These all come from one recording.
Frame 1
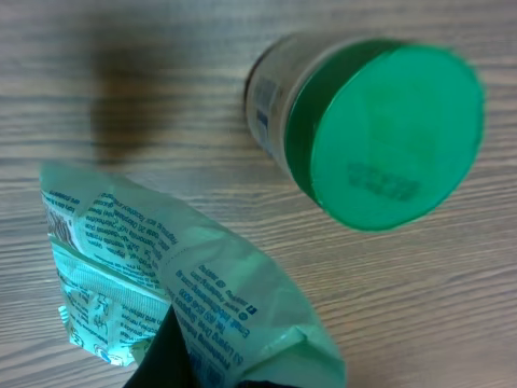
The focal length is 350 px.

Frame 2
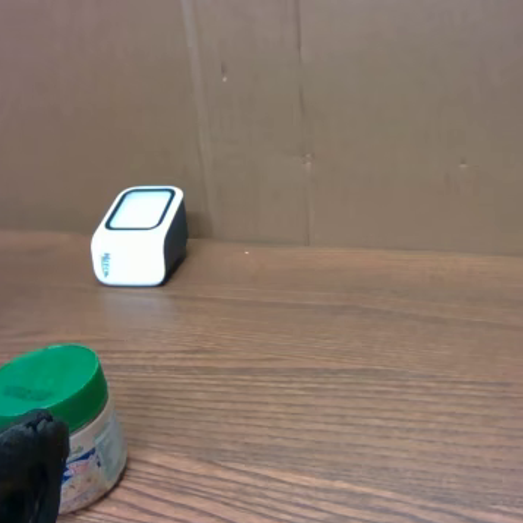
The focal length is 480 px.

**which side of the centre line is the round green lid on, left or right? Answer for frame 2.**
left

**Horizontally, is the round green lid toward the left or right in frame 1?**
right

